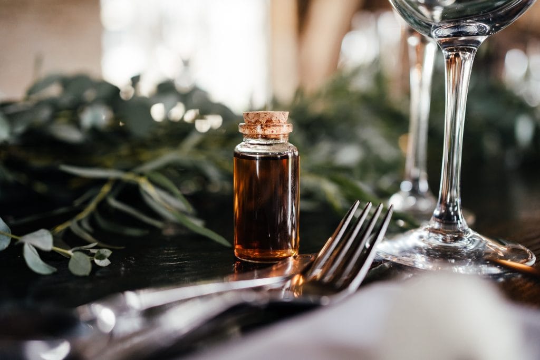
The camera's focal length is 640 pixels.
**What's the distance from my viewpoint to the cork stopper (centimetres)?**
26.7 centimeters.

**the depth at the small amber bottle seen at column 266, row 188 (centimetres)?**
27.3 centimeters.

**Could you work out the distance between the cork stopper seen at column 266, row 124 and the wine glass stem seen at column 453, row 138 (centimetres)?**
8.6 centimeters.

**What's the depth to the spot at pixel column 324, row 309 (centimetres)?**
22.4 centimeters.

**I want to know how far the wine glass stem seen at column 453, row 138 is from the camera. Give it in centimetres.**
28.5 centimeters.

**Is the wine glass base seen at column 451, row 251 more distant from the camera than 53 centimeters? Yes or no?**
No.

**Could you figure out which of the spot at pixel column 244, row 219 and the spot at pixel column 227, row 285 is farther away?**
The spot at pixel column 244, row 219.

